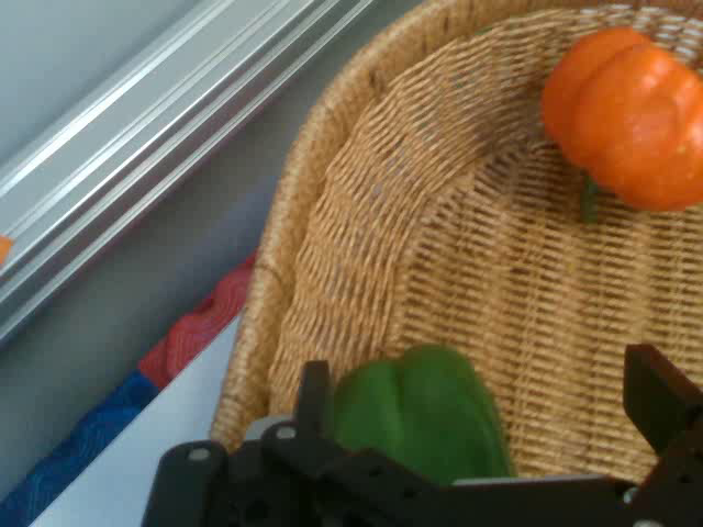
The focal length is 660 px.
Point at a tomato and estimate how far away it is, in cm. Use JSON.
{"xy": [632, 115], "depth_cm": 24.7}
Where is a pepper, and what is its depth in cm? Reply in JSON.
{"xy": [430, 412], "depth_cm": 22.0}
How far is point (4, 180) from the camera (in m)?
0.426
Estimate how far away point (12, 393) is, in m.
0.563
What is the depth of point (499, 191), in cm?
31.3
